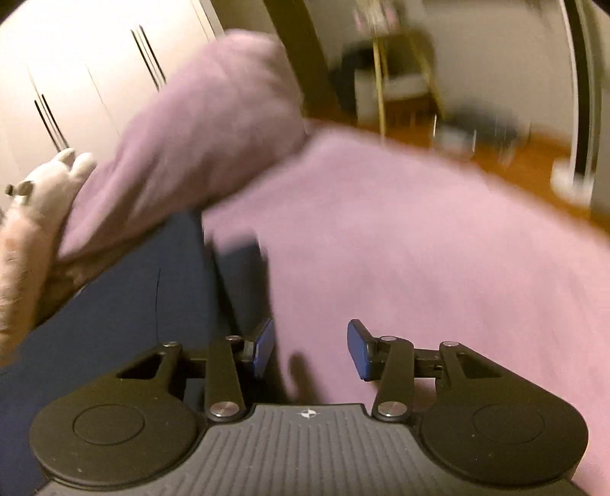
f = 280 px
Q1. Need depth of the spot at column 473, row 129 from the camera. A rough figure will do. Write numbers in words.
A1. One hundred twenty-one centimetres.

Q2. The spot at column 455, row 423 and the spot at column 251, row 96: which one is nearer to the camera?
A2. The spot at column 455, row 423.

Q3. Which lies at a shorter distance from the camera: the spot at column 304, row 214 or the spot at column 510, row 216?
A3. The spot at column 510, row 216.

Q4. How far apart are the spot at column 455, row 423 and the spot at column 473, row 129 in real space, point to point? A rough figure will do. Write numbers in words.
A4. One hundred sixty-one centimetres.

Q5. The spot at column 357, row 265 vs the spot at column 544, row 292: how much deeper into the scene is the first? A rough figure will do. Write numbers in words.
A5. Eight centimetres.

Q6. What's the as-the-crow-flies distance from the spot at column 251, row 96 to the spot at column 304, row 214? A rough figure will do. Write numbers in words.
A6. Twenty-three centimetres.

